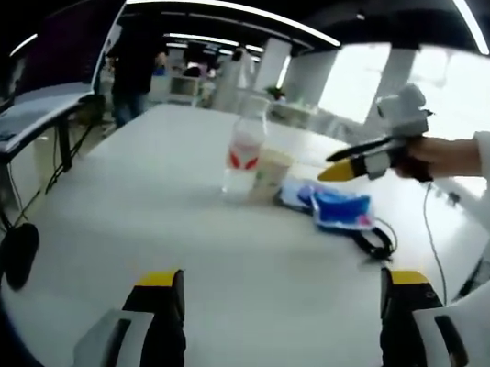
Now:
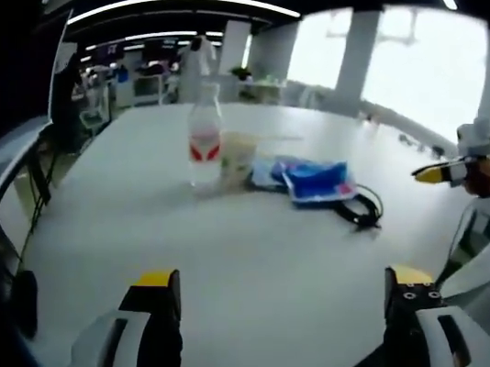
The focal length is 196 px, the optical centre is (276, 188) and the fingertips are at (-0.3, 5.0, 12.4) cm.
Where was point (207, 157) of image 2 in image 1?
[245, 166]
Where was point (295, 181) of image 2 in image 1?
[321, 205]
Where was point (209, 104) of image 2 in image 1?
[255, 117]
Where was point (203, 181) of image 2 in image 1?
[235, 188]
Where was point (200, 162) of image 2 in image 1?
[237, 170]
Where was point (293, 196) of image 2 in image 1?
[318, 218]
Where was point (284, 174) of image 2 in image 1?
[313, 197]
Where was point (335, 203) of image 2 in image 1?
[354, 232]
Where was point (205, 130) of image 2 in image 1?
[247, 141]
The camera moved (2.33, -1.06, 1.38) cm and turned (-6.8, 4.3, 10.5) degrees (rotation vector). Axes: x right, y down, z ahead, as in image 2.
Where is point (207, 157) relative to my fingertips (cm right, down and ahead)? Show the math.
In image 1: (245, 166)
Lens distortion: too large to triangulate
Estimated depth ~ 27.8 cm
Right of the camera ~ -10.4 cm
Down from the camera ~ -4.7 cm
Offset = (right, down, depth) - fingertips = (-10.4, -4.7, 27.8) - (-0.3, 5.0, 12.4) = (-10.1, -9.7, 15.4) cm
Between the fingers? no
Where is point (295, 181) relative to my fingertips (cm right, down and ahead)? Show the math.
In image 1: (321, 205)
Lens distortion: too large to triangulate
Estimated depth ~ 34.5 cm
Right of the camera ~ 3.2 cm
Down from the camera ~ -1.3 cm
Offset = (right, down, depth) - fingertips = (3.2, -1.3, 34.5) - (-0.3, 5.0, 12.4) = (3.5, -6.3, 22.1) cm
Between the fingers? no
